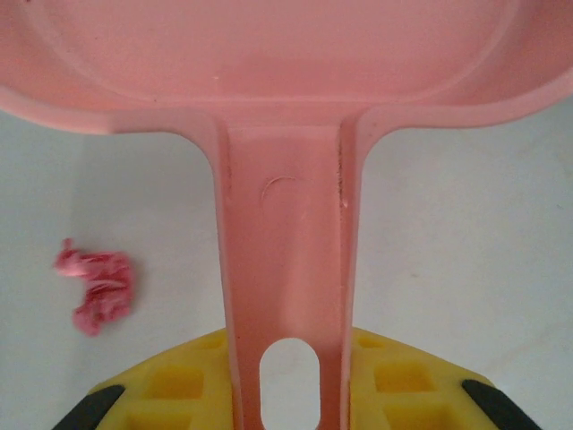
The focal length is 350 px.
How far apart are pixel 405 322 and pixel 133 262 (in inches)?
7.67

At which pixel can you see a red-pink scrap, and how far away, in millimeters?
(96, 288), 219 millimeters

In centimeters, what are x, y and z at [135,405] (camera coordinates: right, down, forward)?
(-2.7, 3.3, 6.1)

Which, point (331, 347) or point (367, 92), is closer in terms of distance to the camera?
point (331, 347)

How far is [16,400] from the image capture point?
221 mm

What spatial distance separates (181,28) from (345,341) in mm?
85

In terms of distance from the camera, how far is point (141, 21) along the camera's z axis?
0.088 meters

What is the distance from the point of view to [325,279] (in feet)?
0.238

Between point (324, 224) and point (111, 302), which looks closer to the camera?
point (324, 224)

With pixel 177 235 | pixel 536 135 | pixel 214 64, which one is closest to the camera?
pixel 214 64

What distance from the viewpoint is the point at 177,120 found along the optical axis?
57mm

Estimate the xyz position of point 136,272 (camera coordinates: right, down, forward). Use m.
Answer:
(-0.104, 0.040, 0.243)

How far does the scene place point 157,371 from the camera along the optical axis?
71mm

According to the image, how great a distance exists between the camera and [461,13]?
0.092 metres

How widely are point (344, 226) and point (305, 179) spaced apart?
0.012m

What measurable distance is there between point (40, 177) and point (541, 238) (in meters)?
0.377

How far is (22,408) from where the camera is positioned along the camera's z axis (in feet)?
0.723

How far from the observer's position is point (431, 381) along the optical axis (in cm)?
6.9
